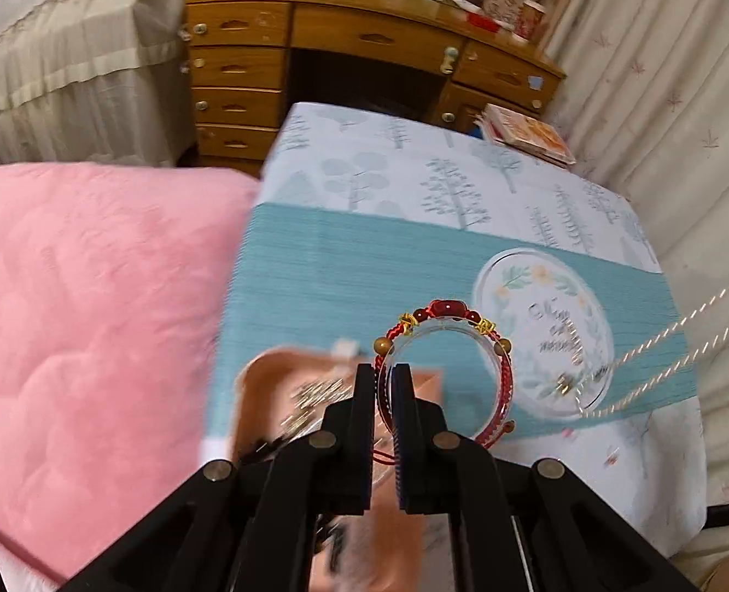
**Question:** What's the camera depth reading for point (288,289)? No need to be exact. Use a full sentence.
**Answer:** Measured from the camera, point (288,289) is 29 centimetres away.

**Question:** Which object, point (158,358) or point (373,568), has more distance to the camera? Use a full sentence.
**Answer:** Comparing point (158,358) with point (373,568), the object at greater depth is point (158,358).

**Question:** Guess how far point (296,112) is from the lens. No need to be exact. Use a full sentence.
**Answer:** Point (296,112) has a depth from the camera of 42 centimetres.

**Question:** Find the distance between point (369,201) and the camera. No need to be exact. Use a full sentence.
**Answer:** Relative to the camera, point (369,201) sits at a depth of 36 centimetres.

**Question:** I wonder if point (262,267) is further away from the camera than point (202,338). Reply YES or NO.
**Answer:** NO

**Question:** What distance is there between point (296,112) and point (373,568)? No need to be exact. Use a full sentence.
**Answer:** Measured point to point, point (296,112) and point (373,568) are 53 centimetres apart.

